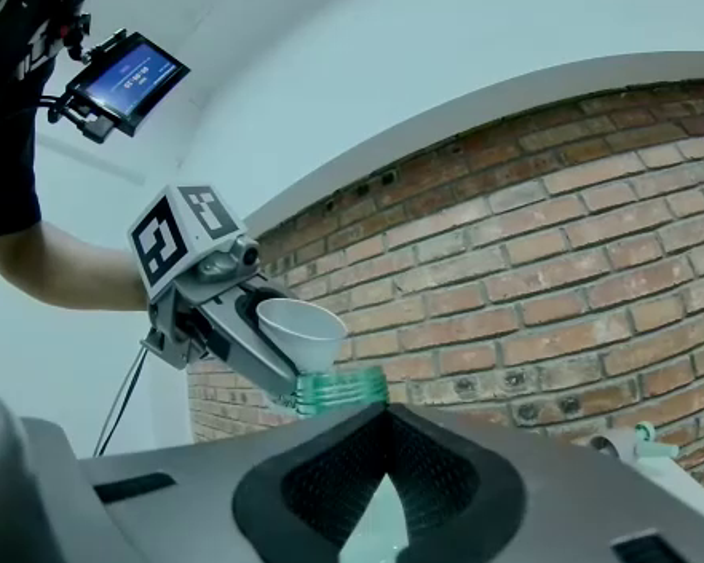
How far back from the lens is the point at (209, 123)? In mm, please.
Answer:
about 1309 millimetres
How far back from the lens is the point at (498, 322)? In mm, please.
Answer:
about 385 millimetres
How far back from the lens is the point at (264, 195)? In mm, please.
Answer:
about 658 millimetres
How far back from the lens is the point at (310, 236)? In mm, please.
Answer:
about 720 millimetres
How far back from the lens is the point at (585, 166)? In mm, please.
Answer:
about 325 millimetres
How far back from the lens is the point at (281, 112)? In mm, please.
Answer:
about 740 millimetres
